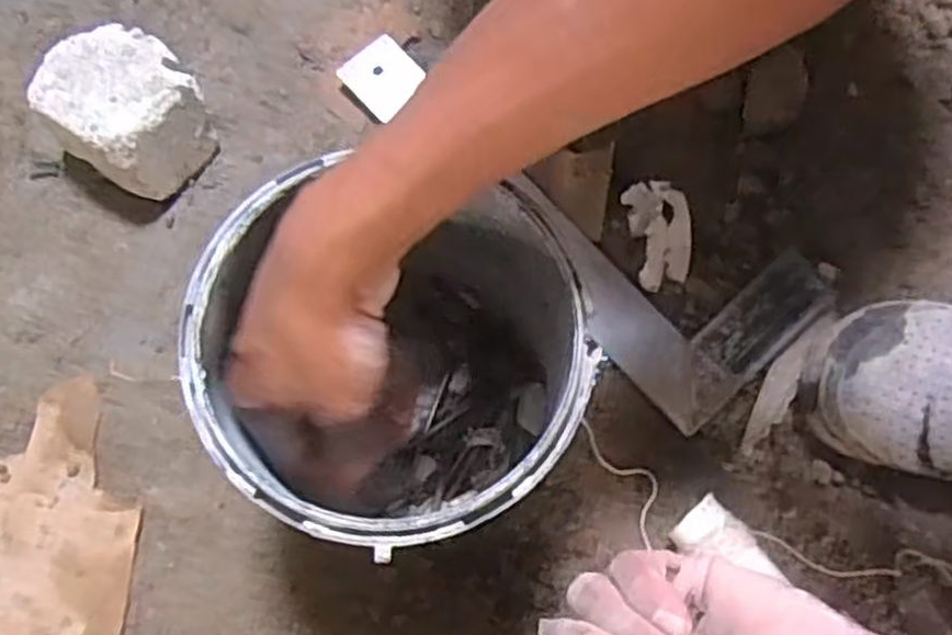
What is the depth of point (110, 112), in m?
0.482
